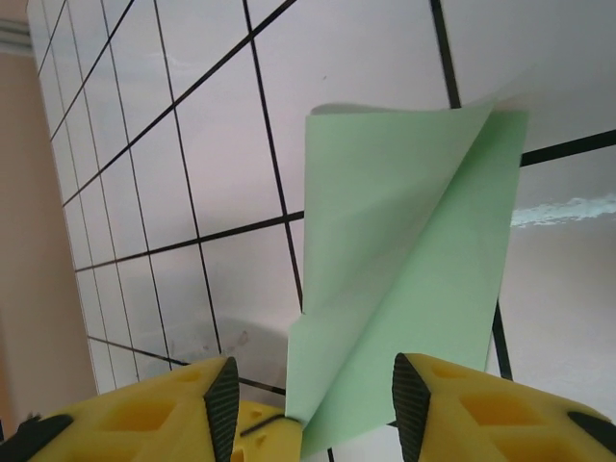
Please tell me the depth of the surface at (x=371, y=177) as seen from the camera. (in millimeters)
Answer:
Roughly 160 millimeters from the viewpoint.
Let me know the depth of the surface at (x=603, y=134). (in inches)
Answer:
4.1 inches from the camera.
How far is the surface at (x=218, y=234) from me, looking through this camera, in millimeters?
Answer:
Looks like 256 millimeters.
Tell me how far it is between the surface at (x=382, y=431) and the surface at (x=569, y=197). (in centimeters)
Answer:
It comes to 12.8 centimeters.
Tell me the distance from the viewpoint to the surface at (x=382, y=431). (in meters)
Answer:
0.175 meters or so.
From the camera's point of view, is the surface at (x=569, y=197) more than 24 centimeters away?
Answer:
No.
